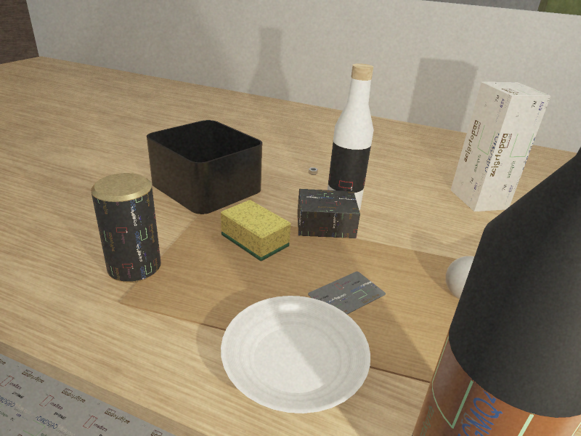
Tell me the distance between the plate located at <295, 354> and the bottle located at <353, 136>. A rough figure will do.
Answer:
339 mm
So how far away from us is the card located at <348, 293> in this picture? A rough figure will do.
Answer:
543 mm
What's the distance to the bin located at <207, 177> from the camera position? A rough figure will do.
Answer:
655 mm
Is the plate located at <295, 354> less than 300 mm from the camera? True or false?
Answer:
False
Say the depth of pixel <357, 299>. A rough figure will do.
Answer:
535 mm
